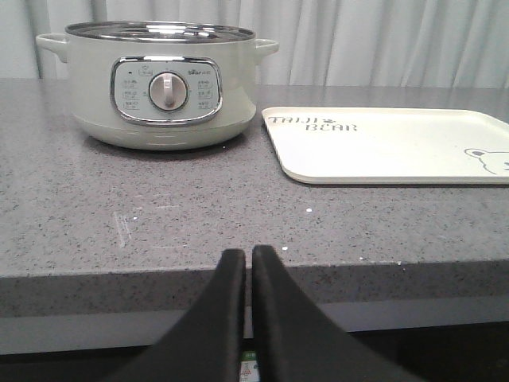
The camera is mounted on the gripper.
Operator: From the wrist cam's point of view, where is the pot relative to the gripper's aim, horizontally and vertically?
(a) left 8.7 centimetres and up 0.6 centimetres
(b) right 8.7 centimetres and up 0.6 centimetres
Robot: a
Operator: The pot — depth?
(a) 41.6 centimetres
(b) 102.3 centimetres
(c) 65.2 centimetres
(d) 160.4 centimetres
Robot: a
